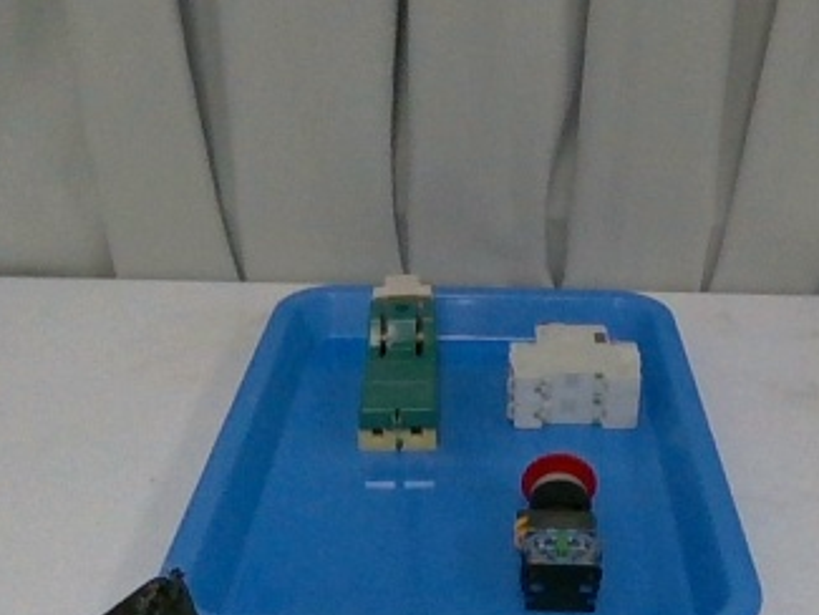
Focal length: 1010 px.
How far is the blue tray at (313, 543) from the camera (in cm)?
50.6
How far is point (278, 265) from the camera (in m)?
0.740
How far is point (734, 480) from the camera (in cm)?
55.4
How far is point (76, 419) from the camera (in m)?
0.592
